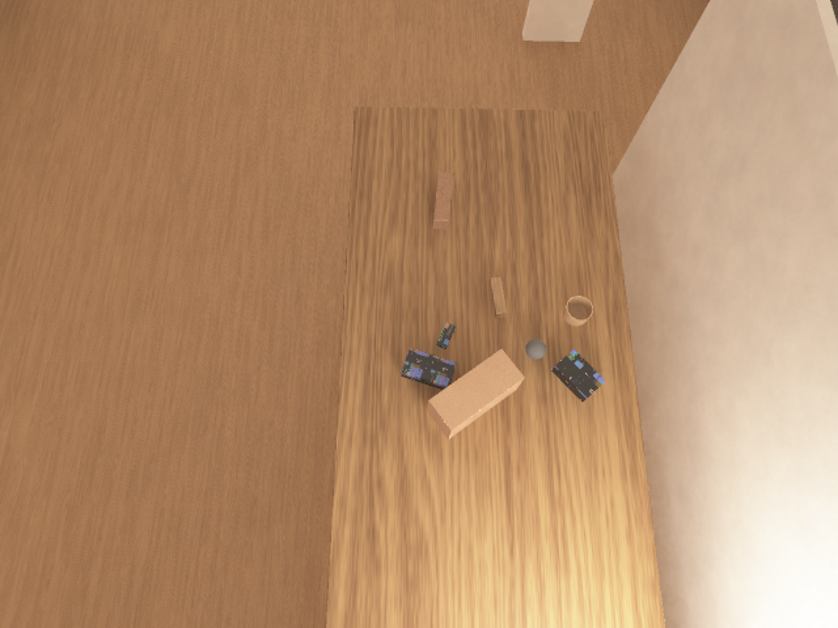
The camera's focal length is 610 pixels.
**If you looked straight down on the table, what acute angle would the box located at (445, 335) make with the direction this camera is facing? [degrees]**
22

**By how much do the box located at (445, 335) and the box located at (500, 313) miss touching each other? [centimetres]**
8.1

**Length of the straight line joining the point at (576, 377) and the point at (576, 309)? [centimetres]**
15.5

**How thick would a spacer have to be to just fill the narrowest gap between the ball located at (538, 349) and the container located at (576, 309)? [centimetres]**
7.3

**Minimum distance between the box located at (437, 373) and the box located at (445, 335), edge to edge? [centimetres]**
2.8

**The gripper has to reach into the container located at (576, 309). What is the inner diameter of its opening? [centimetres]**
4.9

